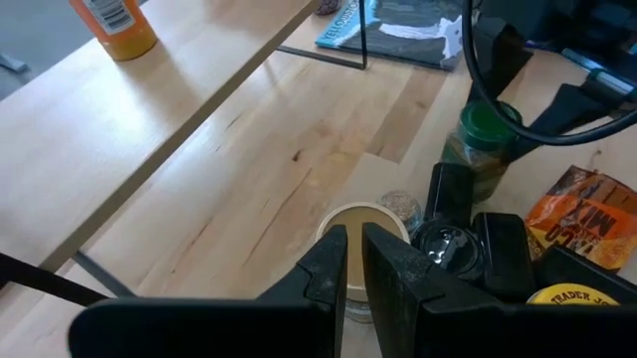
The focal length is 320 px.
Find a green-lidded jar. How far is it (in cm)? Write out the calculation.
Position in the image: (481, 135)
Edge pixels: (449, 135), (506, 167)
Apparent size = √((506 - 449)² + (167 - 135)²) = 65 px
True size ≈ 5.0 cm
Depth = focal length × true size / apparent size = 320 × 5.0 / 65 = 24.6 cm
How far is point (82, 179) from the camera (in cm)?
21.5
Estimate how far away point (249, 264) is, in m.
0.323
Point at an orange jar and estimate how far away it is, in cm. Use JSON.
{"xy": [113, 18], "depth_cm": 26.8}
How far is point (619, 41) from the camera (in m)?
0.176
